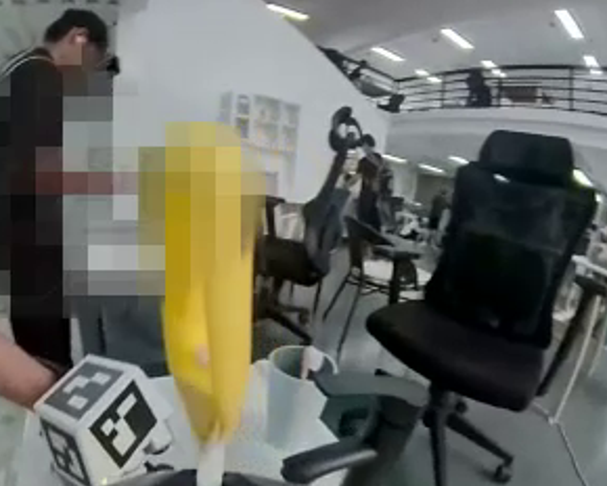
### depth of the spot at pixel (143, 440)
18.2 cm

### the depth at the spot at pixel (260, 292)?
169.6 cm

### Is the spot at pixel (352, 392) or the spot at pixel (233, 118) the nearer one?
the spot at pixel (352, 392)

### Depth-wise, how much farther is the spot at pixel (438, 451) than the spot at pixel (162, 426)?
67.1 cm

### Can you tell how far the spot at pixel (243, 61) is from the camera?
372.0 cm

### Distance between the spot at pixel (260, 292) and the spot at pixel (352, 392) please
151.2 cm

